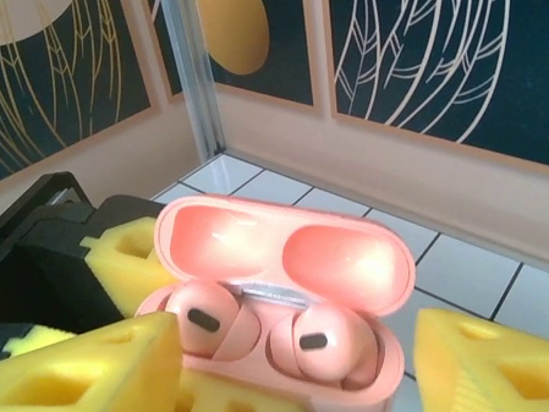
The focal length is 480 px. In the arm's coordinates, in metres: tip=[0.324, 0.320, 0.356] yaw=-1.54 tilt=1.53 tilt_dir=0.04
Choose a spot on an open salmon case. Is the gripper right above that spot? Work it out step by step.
Open salmon case: at (286, 281)
Going straight down, the gripper lands at: (300, 355)
Error right in the image ≈ -0.002 m
Error up in the image ≈ 0.018 m
Image right, in the arm's axes = (cos(yaw), sin(yaw)) = (cos(-1.54), sin(-1.54)) = (0.031, -1.000)
Image up, in the arm's axes = (-sin(yaw), cos(yaw)) = (1.000, 0.031)
Move = error right × image right + error up × image up = -0.002 × (0.031, -1.000) + 0.018 × (1.000, 0.031) = (0.018, 0.003) m
Target = tip + move = (0.324, 0.320) + (0.018, 0.003) = (0.342, 0.323) m
Length of the move = √(0.018² + 0.003²) = 0.018 m
Lined up (within 0.02 m)? 0.018 < 0.02, so yes
